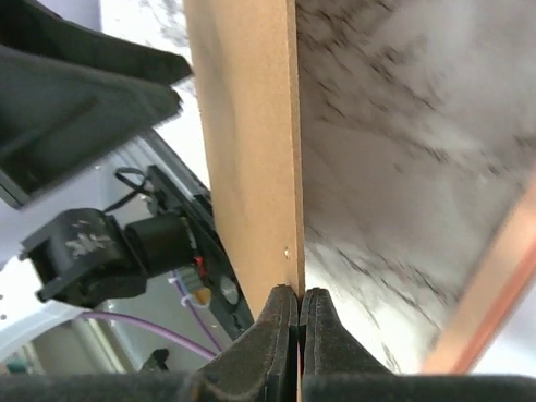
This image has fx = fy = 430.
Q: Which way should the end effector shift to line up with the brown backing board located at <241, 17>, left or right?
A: left
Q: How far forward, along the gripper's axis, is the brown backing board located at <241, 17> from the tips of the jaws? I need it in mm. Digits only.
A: 80
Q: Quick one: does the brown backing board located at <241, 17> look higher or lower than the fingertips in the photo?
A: higher
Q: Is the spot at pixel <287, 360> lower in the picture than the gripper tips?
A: yes
